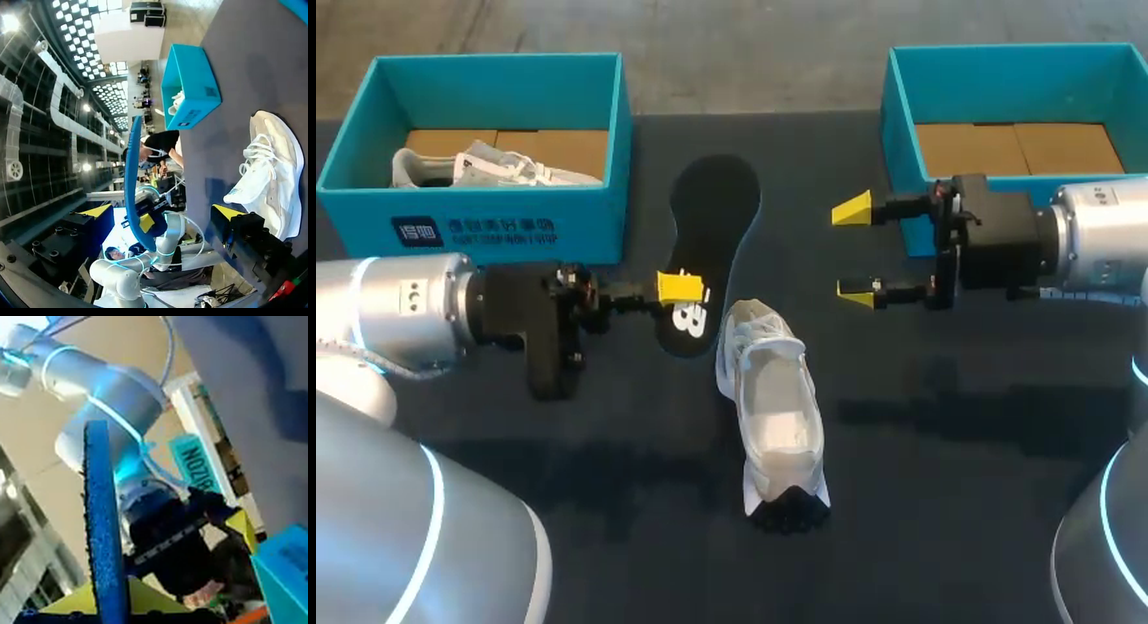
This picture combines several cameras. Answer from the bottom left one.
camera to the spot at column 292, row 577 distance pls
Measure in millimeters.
577
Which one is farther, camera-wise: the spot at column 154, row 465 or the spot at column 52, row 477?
spot at column 52, row 477
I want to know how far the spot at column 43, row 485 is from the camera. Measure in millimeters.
2304
